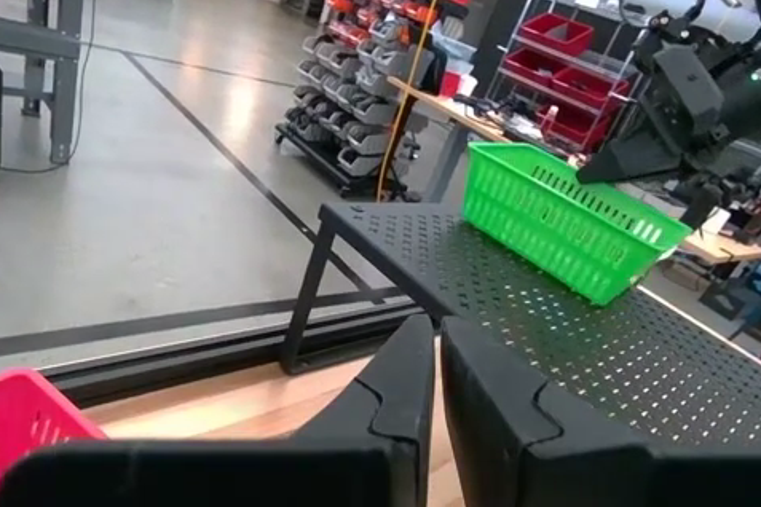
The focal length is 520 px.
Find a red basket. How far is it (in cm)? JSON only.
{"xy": [538, 27], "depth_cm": 483.8}
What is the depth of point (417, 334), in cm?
9.4
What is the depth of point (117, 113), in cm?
309.3
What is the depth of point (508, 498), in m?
0.07
